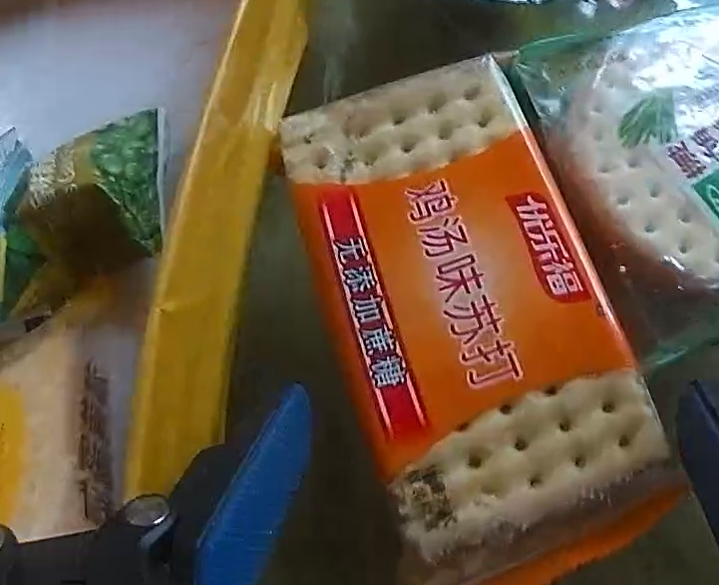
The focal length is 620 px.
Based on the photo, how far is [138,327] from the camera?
0.497 feet

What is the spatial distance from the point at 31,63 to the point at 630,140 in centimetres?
21.0

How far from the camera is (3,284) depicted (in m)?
0.137

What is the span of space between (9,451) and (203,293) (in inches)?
2.19

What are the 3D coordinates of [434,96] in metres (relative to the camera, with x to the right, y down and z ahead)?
(0.017, -0.045, 0.137)

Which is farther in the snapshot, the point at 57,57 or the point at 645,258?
the point at 57,57

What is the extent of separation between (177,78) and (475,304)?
4.80 inches

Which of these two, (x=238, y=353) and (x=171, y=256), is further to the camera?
(x=238, y=353)

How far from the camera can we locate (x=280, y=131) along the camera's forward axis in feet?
0.470

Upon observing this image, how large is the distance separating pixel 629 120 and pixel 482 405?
7.3 centimetres

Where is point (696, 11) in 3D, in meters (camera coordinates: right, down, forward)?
(0.088, -0.075, 0.134)

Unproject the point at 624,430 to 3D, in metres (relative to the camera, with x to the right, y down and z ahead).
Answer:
(0.048, 0.027, 0.104)

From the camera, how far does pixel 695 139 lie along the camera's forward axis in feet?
0.398

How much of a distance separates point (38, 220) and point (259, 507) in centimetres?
9.2

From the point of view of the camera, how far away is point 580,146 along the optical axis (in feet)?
0.414

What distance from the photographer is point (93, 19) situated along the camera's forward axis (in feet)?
0.656

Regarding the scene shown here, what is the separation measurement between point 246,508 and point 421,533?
3.5 centimetres

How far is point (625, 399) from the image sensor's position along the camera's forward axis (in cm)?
10.6

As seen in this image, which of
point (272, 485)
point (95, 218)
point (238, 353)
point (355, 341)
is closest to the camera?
point (272, 485)

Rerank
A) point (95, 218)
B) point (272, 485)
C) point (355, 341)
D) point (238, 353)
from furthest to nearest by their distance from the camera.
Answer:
1. point (238, 353)
2. point (95, 218)
3. point (355, 341)
4. point (272, 485)

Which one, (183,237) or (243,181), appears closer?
(183,237)

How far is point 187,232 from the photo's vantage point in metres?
0.116

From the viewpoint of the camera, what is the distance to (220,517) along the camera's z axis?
0.083m
